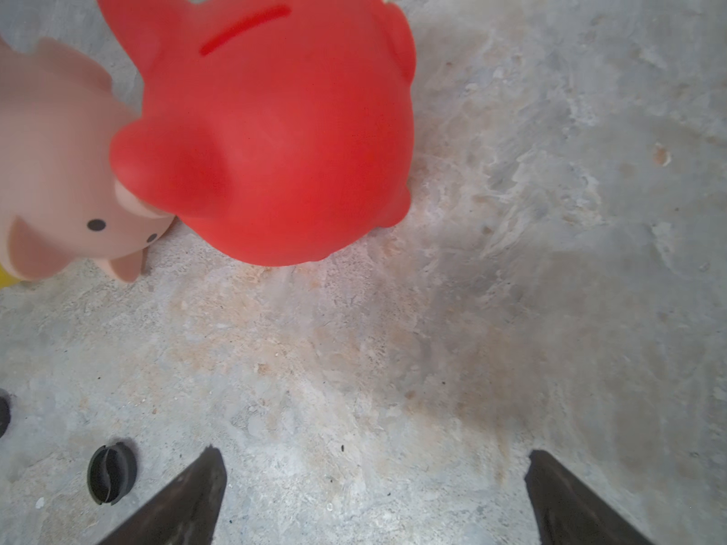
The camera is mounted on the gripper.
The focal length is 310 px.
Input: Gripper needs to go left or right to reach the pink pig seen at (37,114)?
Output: Left.
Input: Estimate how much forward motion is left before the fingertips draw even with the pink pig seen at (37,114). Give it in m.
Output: 0.095 m.
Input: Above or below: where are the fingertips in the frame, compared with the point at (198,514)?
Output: Above.
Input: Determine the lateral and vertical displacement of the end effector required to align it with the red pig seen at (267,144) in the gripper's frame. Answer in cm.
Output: Left by 3.6 cm and up by 8.2 cm.
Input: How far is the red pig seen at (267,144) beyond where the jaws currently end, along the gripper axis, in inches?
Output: 1.9 in.
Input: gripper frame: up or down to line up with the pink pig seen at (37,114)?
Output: Up.
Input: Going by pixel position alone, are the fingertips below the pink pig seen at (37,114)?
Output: Yes.
